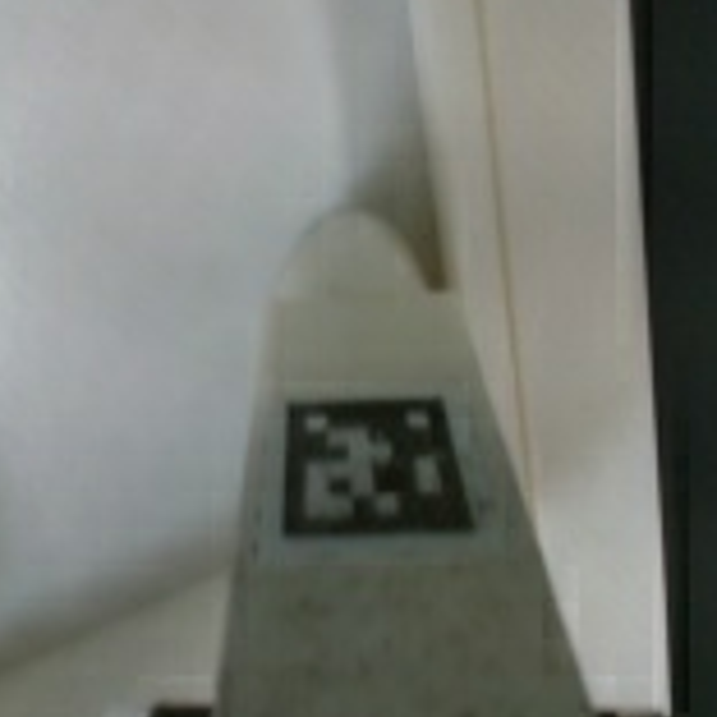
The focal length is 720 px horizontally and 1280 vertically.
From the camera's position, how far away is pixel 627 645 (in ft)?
0.43

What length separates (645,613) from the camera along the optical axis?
13.0 centimetres

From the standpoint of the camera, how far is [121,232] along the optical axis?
0.14 m

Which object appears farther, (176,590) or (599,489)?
(176,590)

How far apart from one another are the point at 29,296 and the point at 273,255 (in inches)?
1.83

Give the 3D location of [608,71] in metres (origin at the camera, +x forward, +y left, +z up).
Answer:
(0.110, -0.037, 0.024)

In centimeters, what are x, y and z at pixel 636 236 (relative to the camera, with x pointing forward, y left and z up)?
(11.6, -4.3, 1.1)

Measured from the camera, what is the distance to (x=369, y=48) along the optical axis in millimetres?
132

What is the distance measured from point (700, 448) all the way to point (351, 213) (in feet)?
0.26

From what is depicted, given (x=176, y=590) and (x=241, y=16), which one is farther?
(x=176, y=590)

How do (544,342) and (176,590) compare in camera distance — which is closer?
(544,342)

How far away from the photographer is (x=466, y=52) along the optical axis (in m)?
0.11

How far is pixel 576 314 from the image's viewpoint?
11.8 centimetres

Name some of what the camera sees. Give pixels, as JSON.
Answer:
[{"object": "leg", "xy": [383, 512]}]

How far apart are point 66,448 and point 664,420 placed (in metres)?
0.12

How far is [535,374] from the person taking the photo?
0.12 m

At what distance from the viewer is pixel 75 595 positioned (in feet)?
0.49
